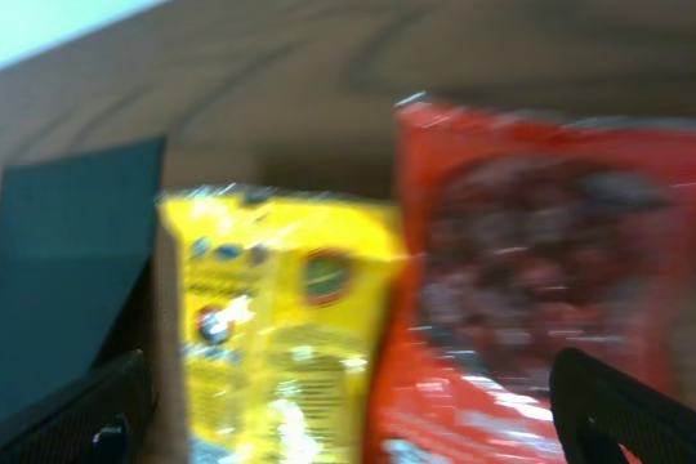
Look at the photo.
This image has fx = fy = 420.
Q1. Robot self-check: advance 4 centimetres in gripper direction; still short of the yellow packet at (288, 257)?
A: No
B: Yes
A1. B

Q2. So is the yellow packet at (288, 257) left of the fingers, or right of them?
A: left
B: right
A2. A

